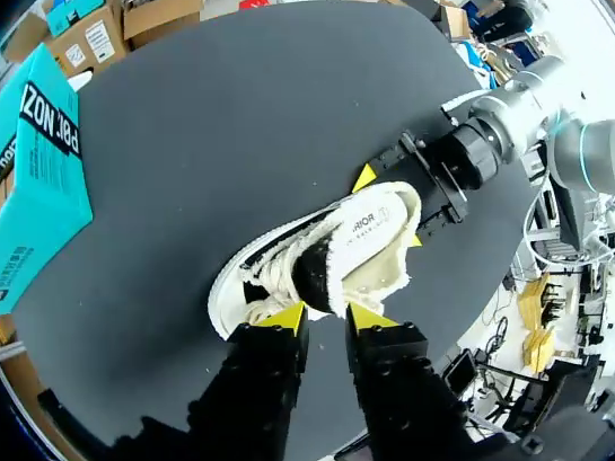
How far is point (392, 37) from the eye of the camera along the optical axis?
351 mm

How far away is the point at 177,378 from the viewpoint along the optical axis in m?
0.22

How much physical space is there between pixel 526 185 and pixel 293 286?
65.9cm

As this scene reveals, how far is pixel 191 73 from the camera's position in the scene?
251 mm

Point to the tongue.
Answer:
[325,283]

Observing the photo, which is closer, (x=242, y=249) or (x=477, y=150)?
(x=477, y=150)

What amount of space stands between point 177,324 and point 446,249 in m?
0.38

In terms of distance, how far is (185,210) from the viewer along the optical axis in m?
0.24

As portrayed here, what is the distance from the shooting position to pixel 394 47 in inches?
13.64

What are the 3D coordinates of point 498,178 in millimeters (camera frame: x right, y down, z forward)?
(407, -108, 383)

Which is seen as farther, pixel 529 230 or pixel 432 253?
pixel 529 230

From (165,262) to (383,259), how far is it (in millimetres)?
239

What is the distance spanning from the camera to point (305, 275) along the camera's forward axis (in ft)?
0.57

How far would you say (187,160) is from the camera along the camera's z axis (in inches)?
9.68

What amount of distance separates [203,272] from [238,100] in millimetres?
213

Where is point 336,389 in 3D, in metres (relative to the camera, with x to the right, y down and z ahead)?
(0.033, 0.210, 0.261)

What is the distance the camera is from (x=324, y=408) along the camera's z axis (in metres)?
0.25

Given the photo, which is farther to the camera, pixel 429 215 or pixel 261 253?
pixel 429 215
